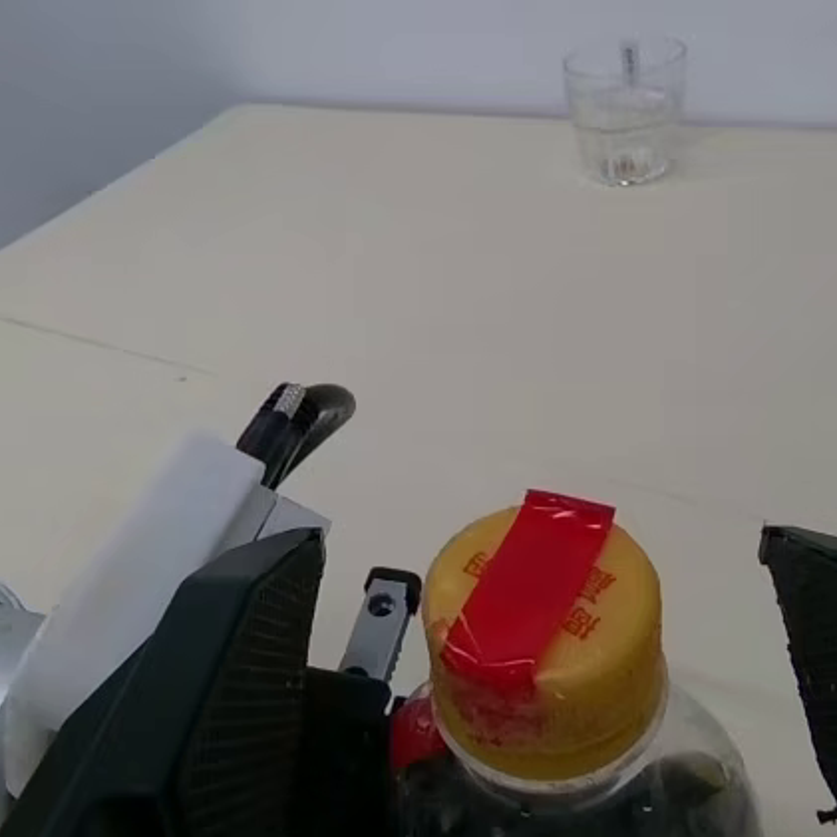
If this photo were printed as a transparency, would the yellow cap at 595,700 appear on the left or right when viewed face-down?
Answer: left
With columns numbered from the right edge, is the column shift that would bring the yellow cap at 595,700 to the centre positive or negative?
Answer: positive
